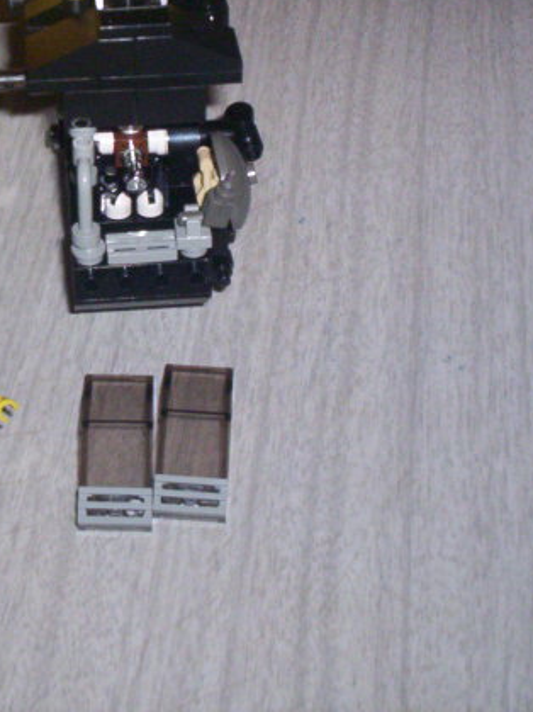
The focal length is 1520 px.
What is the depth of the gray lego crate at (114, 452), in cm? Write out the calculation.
Opposite edges: (114, 375), (114, 531)
Physical size ~ 3.5 cm
Size in the image = 531 - 375 = 156 px
Depth = focal length * physical size / size in the image = 1520 * 3.5 / 156 = 34.1 cm
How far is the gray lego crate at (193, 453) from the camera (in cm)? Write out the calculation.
Opposite edges: (196, 365), (189, 520)
Physical size ~ 3.5 cm
Size in the image = sqrt((196 - 189)**2 + (520 - 365)**2) = 155 px
Depth = focal length * physical size / size in the image = 1520 * 3.5 / 155 = 34.3 cm
